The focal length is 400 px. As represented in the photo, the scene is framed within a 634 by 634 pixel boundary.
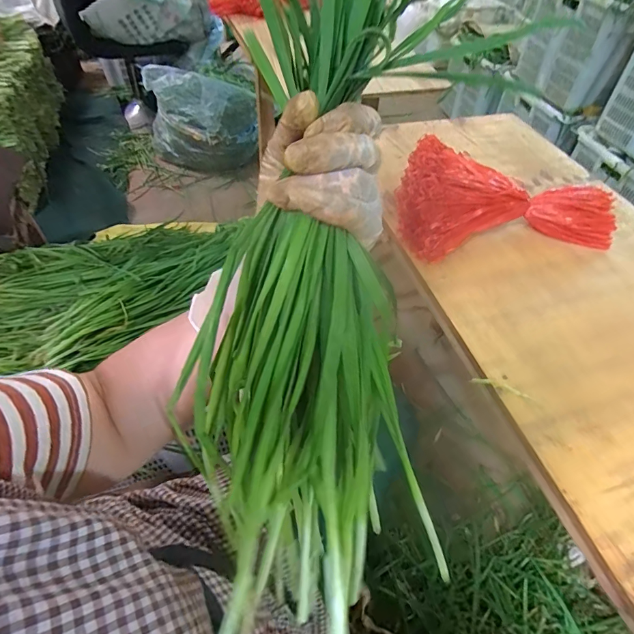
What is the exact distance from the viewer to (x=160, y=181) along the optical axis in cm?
173.8

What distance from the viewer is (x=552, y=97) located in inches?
64.97

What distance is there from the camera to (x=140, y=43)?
172.5 cm

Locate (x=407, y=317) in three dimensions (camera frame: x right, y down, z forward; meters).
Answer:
(0.287, 0.001, 1.269)

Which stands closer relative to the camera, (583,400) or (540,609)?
(583,400)

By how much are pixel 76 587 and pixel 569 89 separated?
1994 millimetres

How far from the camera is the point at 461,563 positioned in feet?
2.781

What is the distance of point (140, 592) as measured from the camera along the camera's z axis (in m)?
0.217

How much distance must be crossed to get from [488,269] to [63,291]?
0.748 m

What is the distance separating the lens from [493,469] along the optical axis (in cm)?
100.7

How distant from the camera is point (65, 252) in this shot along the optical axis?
826 millimetres

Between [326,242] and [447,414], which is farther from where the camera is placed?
[447,414]

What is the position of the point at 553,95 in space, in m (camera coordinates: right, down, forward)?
(0.975, -0.917, 1.656)

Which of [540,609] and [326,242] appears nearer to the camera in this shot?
[326,242]

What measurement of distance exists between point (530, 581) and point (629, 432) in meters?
0.606

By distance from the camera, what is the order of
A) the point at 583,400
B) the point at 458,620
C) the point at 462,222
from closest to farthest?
the point at 583,400 < the point at 462,222 < the point at 458,620

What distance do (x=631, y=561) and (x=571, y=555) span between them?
0.684 m

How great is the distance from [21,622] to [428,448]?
0.953 m

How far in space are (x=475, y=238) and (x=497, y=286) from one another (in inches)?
3.71

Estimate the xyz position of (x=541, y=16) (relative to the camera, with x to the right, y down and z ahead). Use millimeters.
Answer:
(904, -1210, 1615)

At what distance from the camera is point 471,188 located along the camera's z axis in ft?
1.903

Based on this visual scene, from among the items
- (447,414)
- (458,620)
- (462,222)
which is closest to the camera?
(462,222)

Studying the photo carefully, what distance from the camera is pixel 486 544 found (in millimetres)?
880
